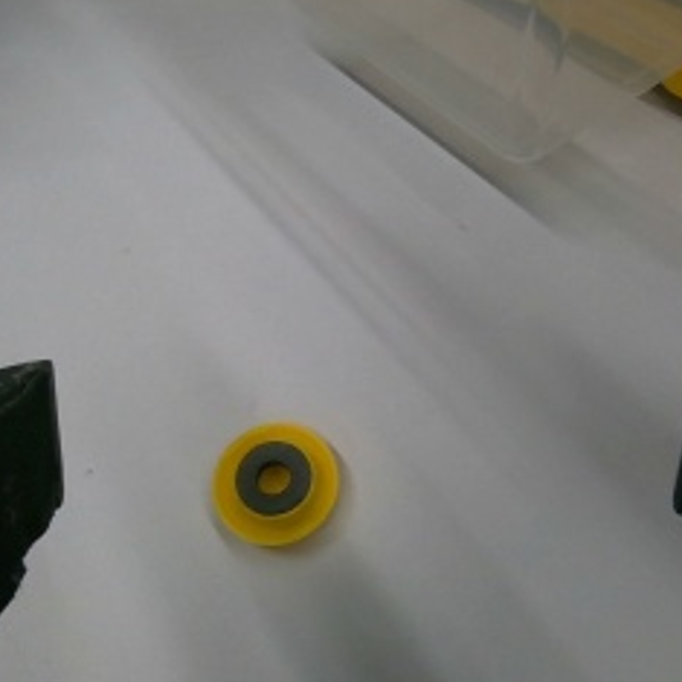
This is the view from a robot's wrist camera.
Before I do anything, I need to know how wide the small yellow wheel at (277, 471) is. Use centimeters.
3.0 centimeters
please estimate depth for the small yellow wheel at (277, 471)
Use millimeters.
151 millimeters
